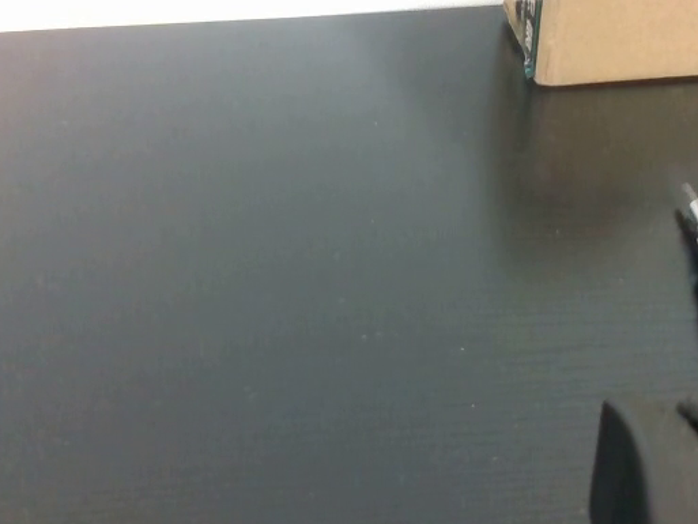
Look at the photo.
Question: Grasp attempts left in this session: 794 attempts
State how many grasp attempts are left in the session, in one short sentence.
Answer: There are 794 grasp attempts left in the session.

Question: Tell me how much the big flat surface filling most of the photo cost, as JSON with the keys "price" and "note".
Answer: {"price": null, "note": "can't tell the price from the photo"}

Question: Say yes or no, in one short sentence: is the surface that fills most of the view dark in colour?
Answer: Yes, the surface is dark.

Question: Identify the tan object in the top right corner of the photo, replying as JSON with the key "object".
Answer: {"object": "cardboard box"}

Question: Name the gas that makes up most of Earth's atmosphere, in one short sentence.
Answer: Nitrogen makes up most of Earth's atmosphere.

Question: Tell me the distance between the spot at (78, 358) and the table at (257, 285). Tell me briefly.
Answer: That's roughly 8.2 centimeters.

Question: Distance of the spot at (578, 410) relative to the spot at (210, 90)? Tell me briefly.
Answer: I'd say 31.4 centimeters.

Question: In this picture, how far from the camera is the spot at (231, 279)? Tell me briefly.
Answer: That's 37.3 centimeters.

